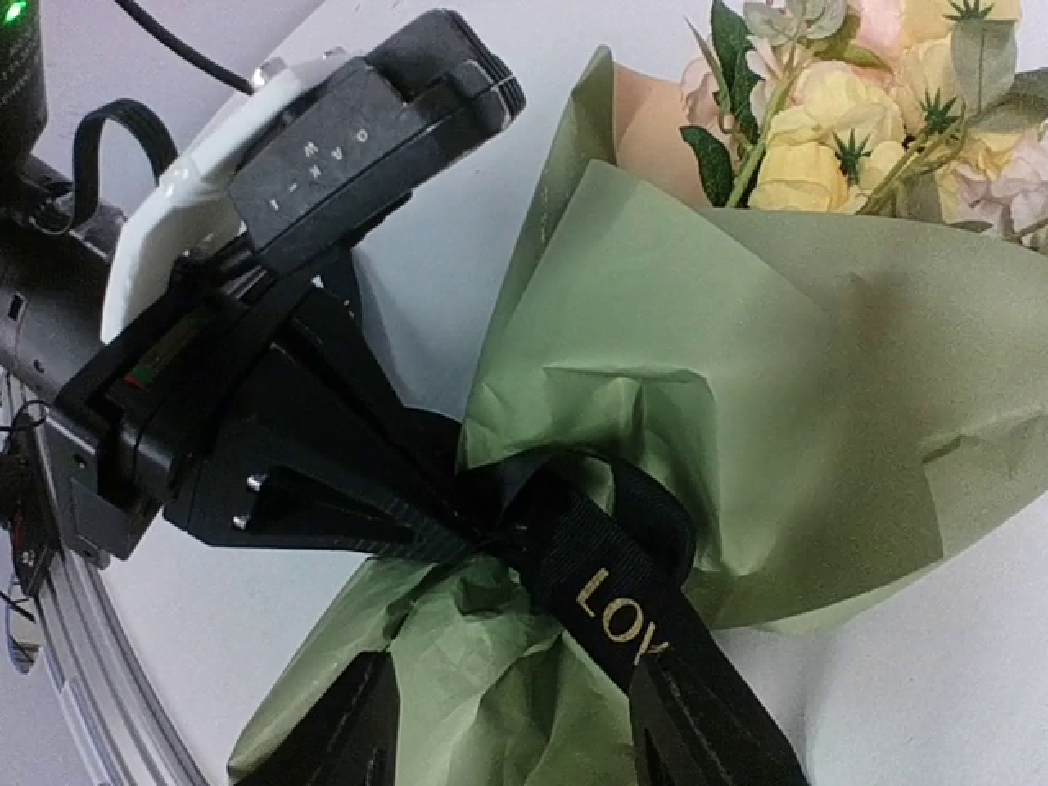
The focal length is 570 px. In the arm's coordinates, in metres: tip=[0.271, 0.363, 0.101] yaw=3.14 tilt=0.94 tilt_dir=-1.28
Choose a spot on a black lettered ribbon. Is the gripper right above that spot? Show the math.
Black lettered ribbon: at (623, 591)
Spot straight below the gripper: (626, 651)
Offset right in the image ≈ 0.013 m
Offset up in the image ≈ 0.017 m
Image right, in the arm's axes = (cos(yaw), sin(yaw)) = (cos(3.14), sin(3.14)) = (-1.000, 0.002)
Image up, in the arm's axes = (-sin(yaw), cos(yaw)) = (-0.002, -1.000)
Move = offset right × image right + offset up × image up = 0.013 × (-1.000, 0.002) + 0.017 × (-0.002, -1.000) = (-0.013, -0.017) m
Target = tip + move = (0.271, 0.363) + (-0.013, -0.017) = (0.258, 0.346) m
Length of the move = √((-0.013)² + (-0.017)²) = 0.021 m
Lined up (within 0.02 m)? 0.021 ≥ 0.02, so no
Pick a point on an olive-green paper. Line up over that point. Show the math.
Olive-green paper: at (770, 426)
Spot straight below the gripper: (626, 651)
Offset right in the image ≈ 0.049 m
Offset up in the image ≈ 0.045 m
Image right, in the arm's axes = (cos(yaw), sin(yaw)) = (cos(3.14), sin(3.14)) = (-1.000, 0.002)
Image up, in the arm's axes = (-sin(yaw), cos(yaw)) = (-0.002, -1.000)
Move = offset right × image right + offset up × image up = 0.049 × (-1.000, 0.002) + 0.045 × (-0.002, -1.000) = (-0.049, -0.045) m
Target = tip + move = (0.271, 0.363) + (-0.049, -0.045) = (0.222, 0.318) m
Length of the move = √((-0.049)² + (-0.045)²) = 0.067 m
Lined up to begin with (within 0.02 m)? 0.067 ≥ 0.02, so no
